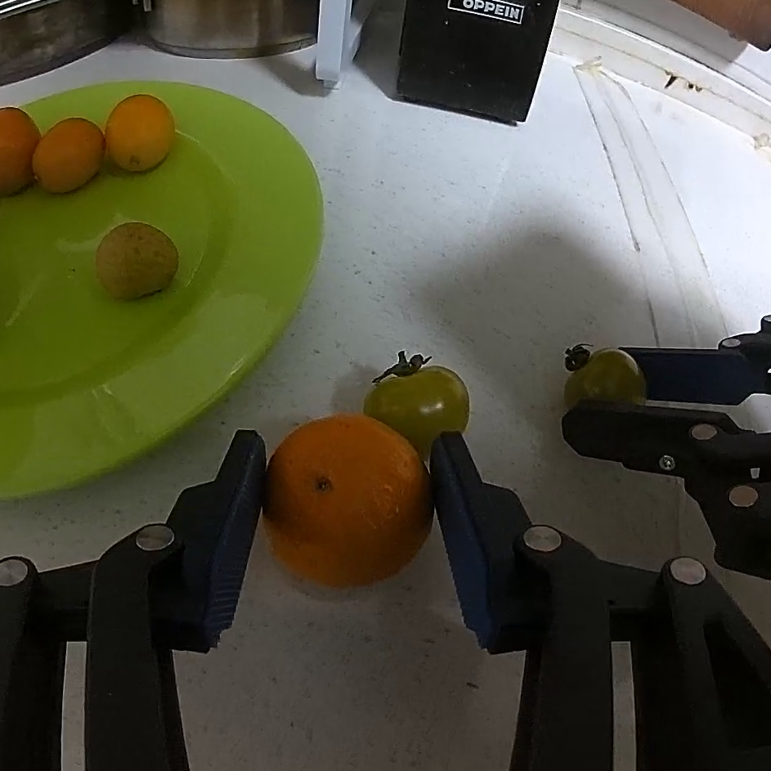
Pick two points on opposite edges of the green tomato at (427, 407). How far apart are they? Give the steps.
Real size ≈ 2.7 cm
Edges: (383, 371), (459, 433)
Size in pixels = √((459 − 383)² + (433 − 371)²) = 98 px
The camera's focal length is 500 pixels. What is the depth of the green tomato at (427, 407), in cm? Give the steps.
Depth = focal length × real size ÷ size in pixels = 500 × 2.7 ÷ 98 = 13.8 cm
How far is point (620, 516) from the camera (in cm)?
13.6
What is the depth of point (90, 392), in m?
0.135
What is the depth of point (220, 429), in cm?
14.5
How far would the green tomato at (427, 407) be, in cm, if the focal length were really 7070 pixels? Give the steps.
Depth = focal length × real size ÷ size in pixels = 7070 × 2.7 ÷ 98 = 194.8 cm
